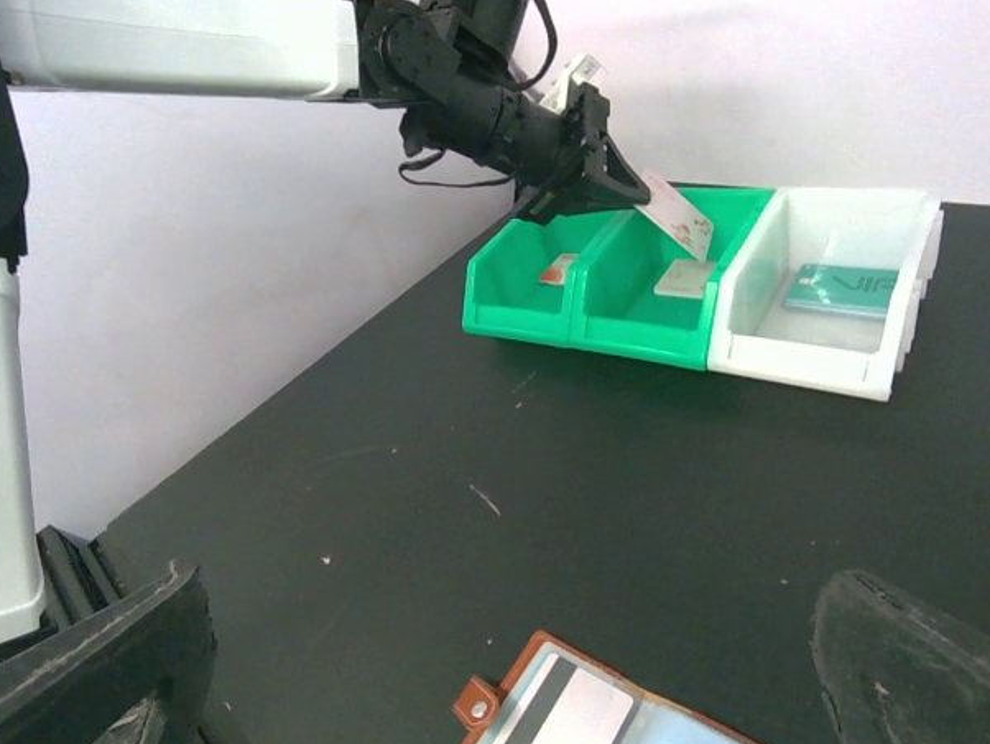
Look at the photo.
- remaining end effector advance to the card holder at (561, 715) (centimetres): 16.1
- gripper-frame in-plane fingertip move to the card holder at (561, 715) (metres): 0.030 right, then 0.238 down
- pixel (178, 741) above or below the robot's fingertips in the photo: below
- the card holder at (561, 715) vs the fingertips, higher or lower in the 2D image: lower
